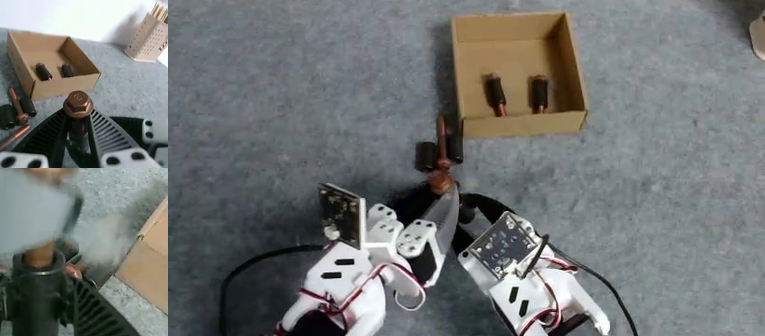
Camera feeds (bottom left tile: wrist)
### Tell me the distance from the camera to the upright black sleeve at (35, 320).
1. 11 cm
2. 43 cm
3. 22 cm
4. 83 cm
1.

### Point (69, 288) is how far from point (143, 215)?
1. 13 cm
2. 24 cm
2.

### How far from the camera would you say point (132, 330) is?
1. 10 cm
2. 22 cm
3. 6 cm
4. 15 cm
1.

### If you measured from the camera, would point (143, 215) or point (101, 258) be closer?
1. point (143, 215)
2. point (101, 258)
2.

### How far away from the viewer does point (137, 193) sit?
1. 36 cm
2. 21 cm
1.

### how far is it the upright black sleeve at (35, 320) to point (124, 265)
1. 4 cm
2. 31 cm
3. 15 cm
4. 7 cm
3.

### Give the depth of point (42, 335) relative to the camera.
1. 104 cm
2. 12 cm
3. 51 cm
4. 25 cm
2.

